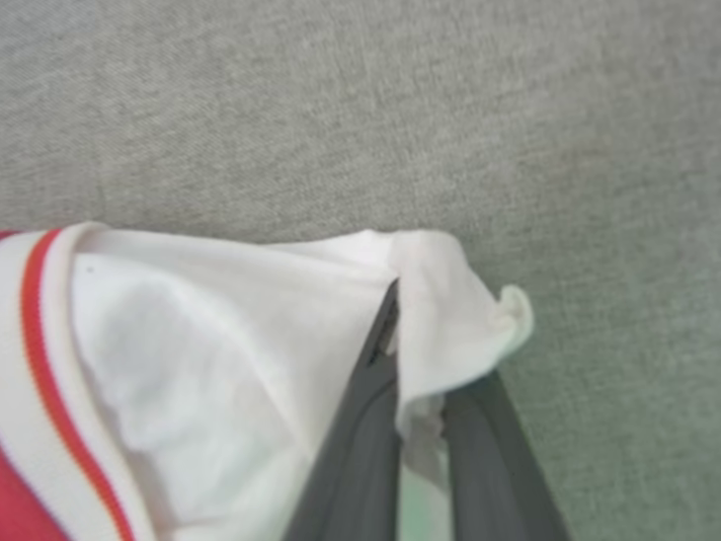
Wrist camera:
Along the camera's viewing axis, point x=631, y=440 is 0.102 m out.
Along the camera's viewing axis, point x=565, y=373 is 0.106 m out.
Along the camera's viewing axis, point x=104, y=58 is 0.138 m out.
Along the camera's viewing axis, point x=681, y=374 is 0.100 m out.
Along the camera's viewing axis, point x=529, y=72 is 0.110 m out.
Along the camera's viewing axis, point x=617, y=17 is 0.106 m out.
